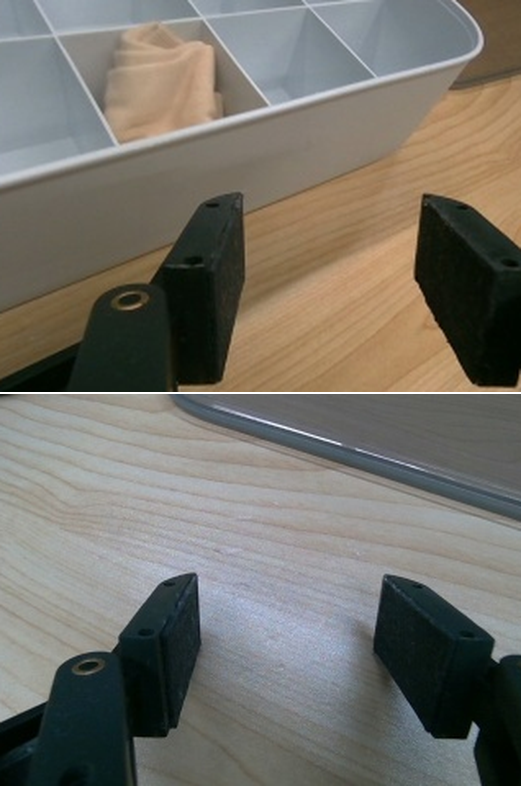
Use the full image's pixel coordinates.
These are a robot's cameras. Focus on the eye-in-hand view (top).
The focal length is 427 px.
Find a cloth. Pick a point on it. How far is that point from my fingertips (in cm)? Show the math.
Where the fingertips would meet: pixel (328, 232), depth: about 11.4 cm
Cloth: pixel (161, 79), depth: about 17.1 cm
Ahead = object depth - fingertip depth = 17.1 - 11.4 = 5.7 cm
Right of the fingertips: about -6.2 cm
Down from the fingertips: about -5.8 cm
Distance = sqrt(ahead^2 + right^2 + down^2) = sqrt(5.7^2 + (-6.2)^2 + (-5.8)^2) = 10.2 cm
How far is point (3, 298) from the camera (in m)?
0.142
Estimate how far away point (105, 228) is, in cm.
14.0
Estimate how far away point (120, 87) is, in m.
0.167
